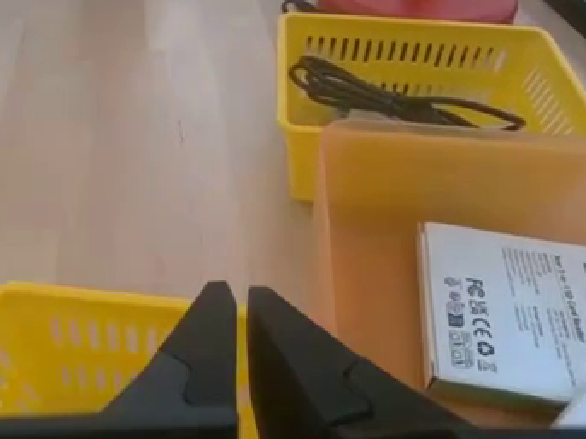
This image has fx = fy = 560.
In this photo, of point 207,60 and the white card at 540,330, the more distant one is point 207,60.
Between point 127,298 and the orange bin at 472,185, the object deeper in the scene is the orange bin at 472,185.
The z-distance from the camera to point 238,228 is 287 mm.
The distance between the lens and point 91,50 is 389 mm.
